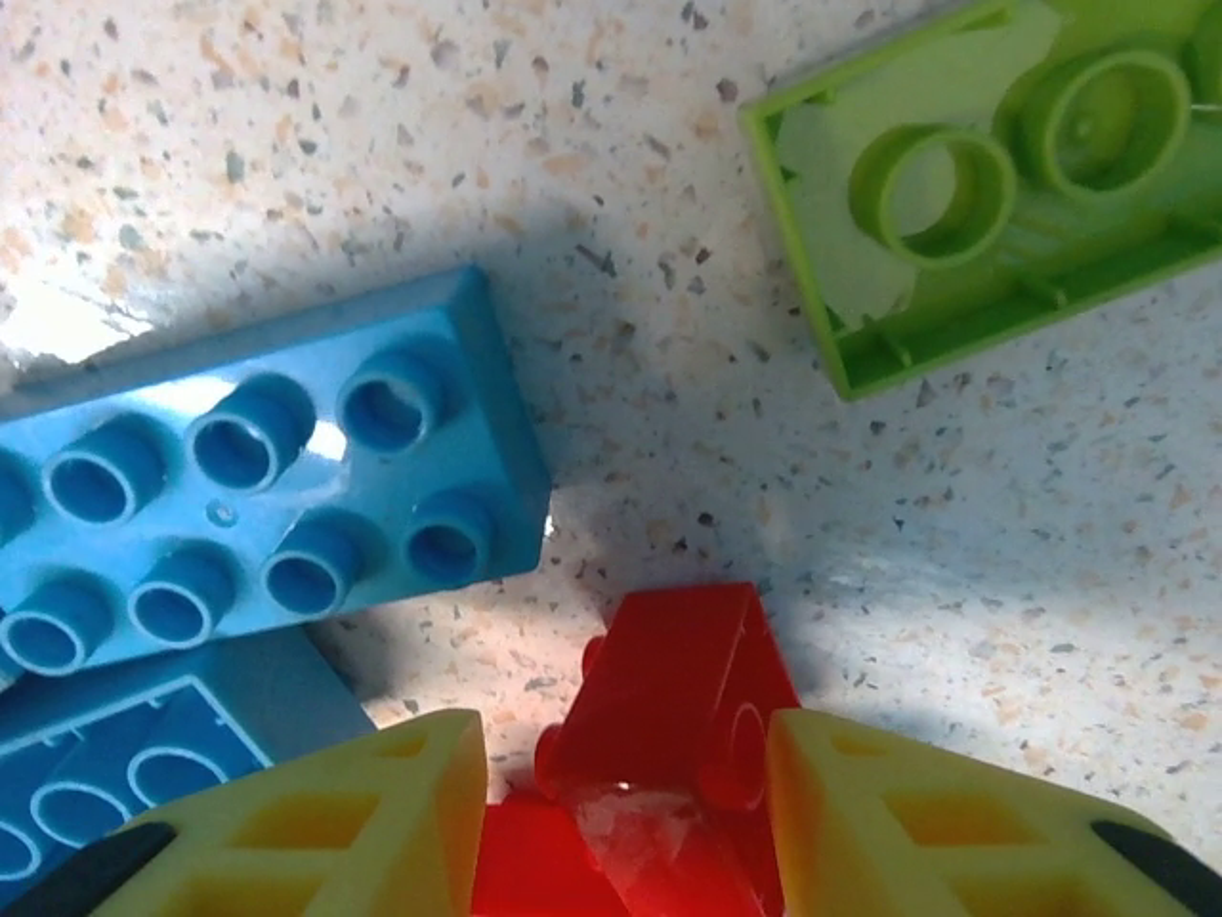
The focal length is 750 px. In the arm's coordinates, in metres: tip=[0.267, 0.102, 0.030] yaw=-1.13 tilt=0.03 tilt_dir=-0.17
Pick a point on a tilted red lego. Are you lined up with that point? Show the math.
Tilted red lego: at (697, 698)
Spot straight below the gripper: (624, 743)
Offset right in the picture ≈ 0.008 m
Offset up in the picture ≈ 0.012 m
Picture right, in the arm's axes = (cos(yaw), sin(yaw)) = (cos(-1.13), sin(-1.13)) = (0.427, -0.904)
Picture up, in the arm's axes = (-sin(yaw), cos(yaw)) = (0.904, 0.427)
Move = offset right · picture right + offset up · picture up = 0.008 · (0.427, -0.904) + 0.012 · (0.904, 0.427) = (0.014, -0.002) m
Goal = tip + move = (0.267, 0.102) + (0.014, -0.002) = (0.281, 0.100) m
Distance to move = √(0.014² + (-0.002)²) = 0.014 m
Lined up (within 0.02 m)? 0.014 < 0.02, so yes
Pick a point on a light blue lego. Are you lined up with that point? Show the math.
Light blue lego: at (249, 507)
Spot straight below the gripper: (624, 743)
Offset right in the picture ≈ -0.041 m
Offset up in the picture ≈ 0.033 m
Picture right, in the arm's axes = (cos(yaw), sin(yaw)) = (cos(-1.13), sin(-1.13)) = (0.427, -0.904)
Picture up, in the arm's axes = (-sin(yaw), cos(yaw)) = (0.904, 0.427)
Move = offset right · picture right + offset up · picture up = -0.041 · (0.427, -0.904) + 0.033 · (0.904, 0.427) = (0.012, 0.051) m
Goal = tip + move = (0.267, 0.102) + (0.012, 0.051) = (0.279, 0.153) m
Distance to move = √(0.012² + 0.051²) = 0.052 m
Lined up (within 0.02 m)? 0.052 ≥ 0.02, so no
